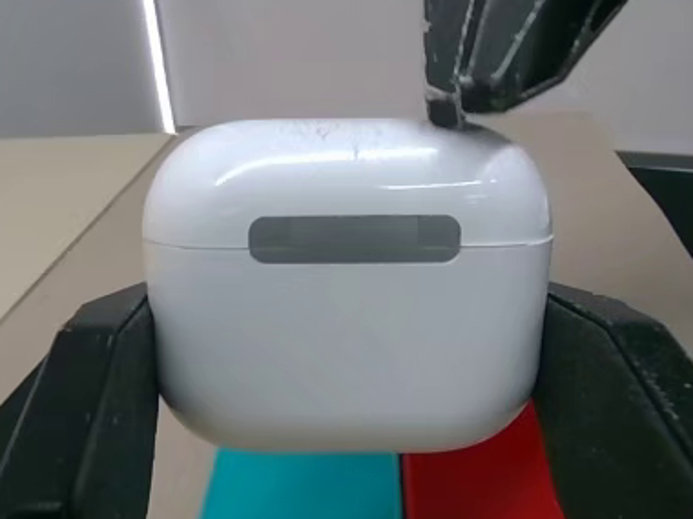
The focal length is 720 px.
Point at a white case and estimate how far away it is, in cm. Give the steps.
Pixel: (351, 328)
Edges: (148, 285), (546, 285)
Apparent size = 546 - 148 = 398 px
Physical size ≈ 4.7 cm
Distance = focal length × physical size / apparent size = 720 × 4.7 / 398 = 8.5 cm
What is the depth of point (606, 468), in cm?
7.3
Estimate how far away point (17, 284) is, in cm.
45.5
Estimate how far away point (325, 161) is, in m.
0.082
